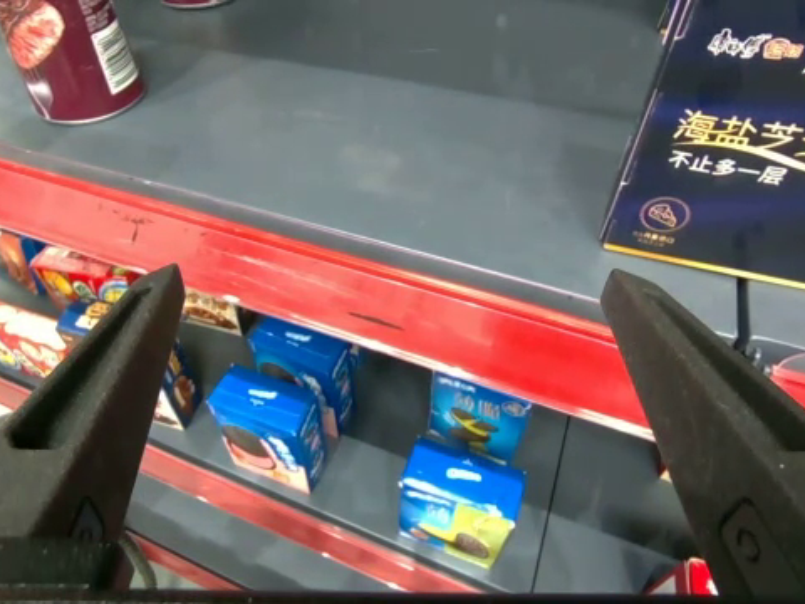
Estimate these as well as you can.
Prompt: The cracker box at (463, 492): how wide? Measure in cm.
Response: Best guess: 9.9 cm.

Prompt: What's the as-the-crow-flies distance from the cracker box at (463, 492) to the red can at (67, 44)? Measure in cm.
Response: The distance is about 42.1 cm.

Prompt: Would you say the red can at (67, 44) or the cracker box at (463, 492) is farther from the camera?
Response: The cracker box, by depth.

